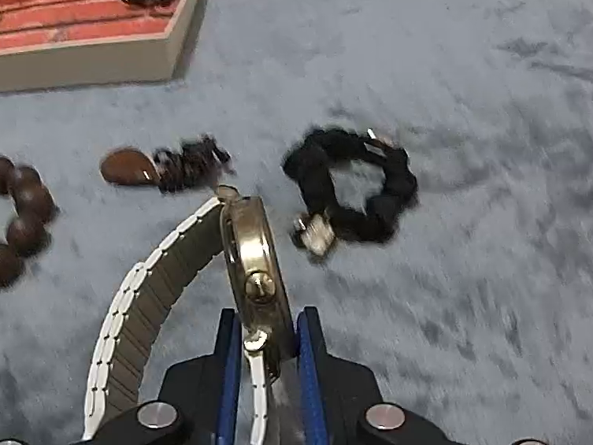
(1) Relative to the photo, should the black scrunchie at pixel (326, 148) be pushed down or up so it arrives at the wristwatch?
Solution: down
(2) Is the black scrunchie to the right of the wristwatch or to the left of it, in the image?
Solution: right
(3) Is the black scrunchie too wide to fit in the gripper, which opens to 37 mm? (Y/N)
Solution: Y
